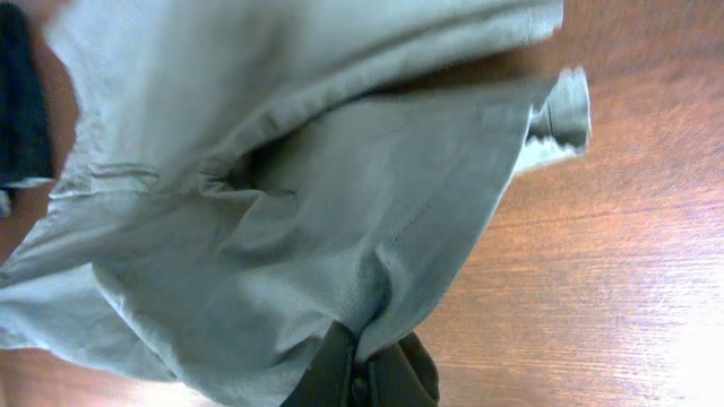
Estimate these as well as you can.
Q: Give the 3D distance separating the point at (714, 182) and the point at (620, 282). Give it in centimeters. Leave out the unit.
A: 7.6
Q: Quick check: how far is the point at (721, 126) from the point at (485, 275) in centimeters? Leave out the unit.
A: 16.0
Q: What's the distance from my viewpoint to the point at (620, 282) in centimeters? Leave out the unit.
A: 23.3
Q: For this image, determine the depth of the point at (691, 93). Give it in centimeters. Leave out the unit.
A: 20.7
Q: I'm trying to tell which is farther from the camera, the point at (485, 275) or the point at (721, 126).
A: point at (485, 275)
